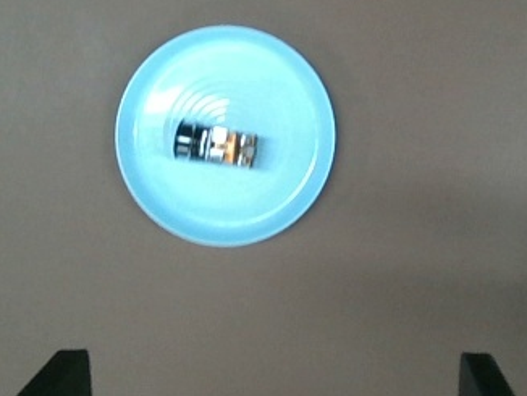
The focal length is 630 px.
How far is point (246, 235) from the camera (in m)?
0.54
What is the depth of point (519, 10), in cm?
55.7
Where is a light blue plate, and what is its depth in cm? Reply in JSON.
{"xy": [235, 78], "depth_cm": 54.5}
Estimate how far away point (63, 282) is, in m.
0.55
